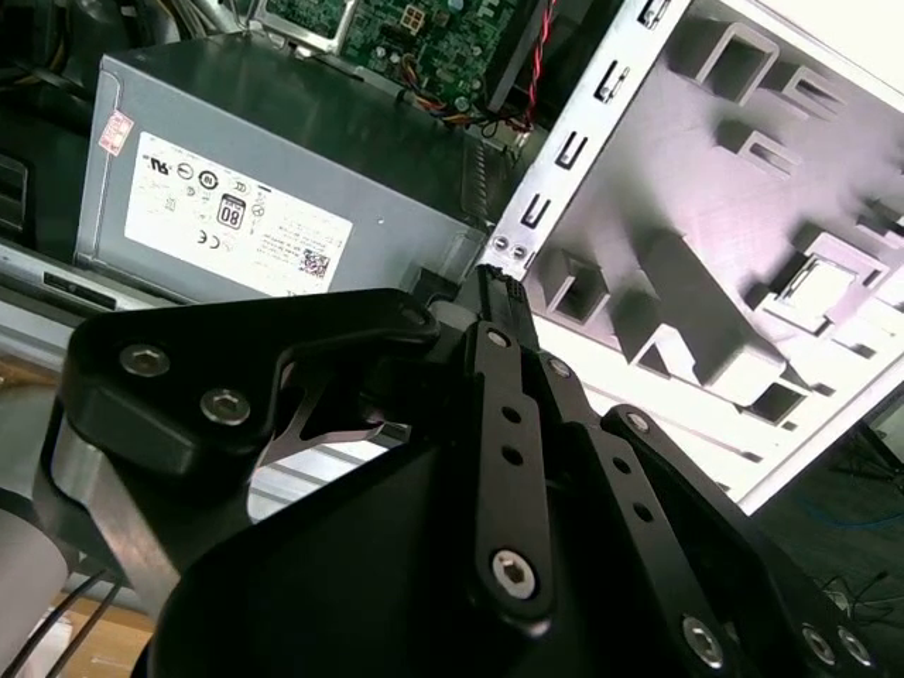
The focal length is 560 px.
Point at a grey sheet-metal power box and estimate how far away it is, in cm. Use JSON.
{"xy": [252, 173], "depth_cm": 19.5}
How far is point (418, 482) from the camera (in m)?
0.082
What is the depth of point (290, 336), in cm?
9.3
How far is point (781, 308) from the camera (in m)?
0.376
